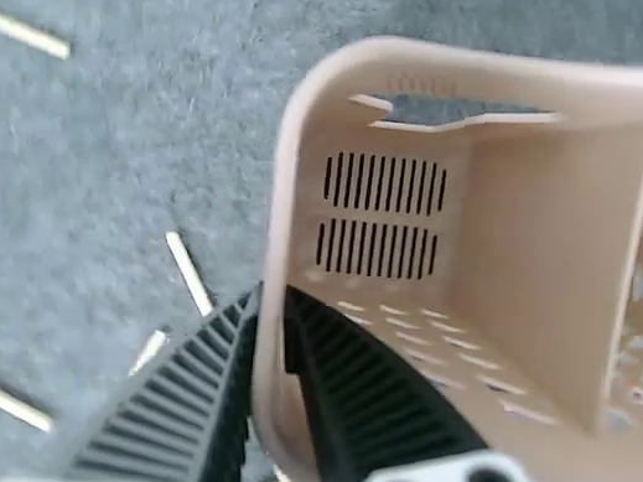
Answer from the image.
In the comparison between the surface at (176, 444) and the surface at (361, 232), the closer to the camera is the surface at (176, 444).
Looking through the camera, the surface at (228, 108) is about 24.5 cm away.
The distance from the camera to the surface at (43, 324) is 24.5 cm.
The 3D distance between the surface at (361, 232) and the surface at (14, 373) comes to 16.3 cm.
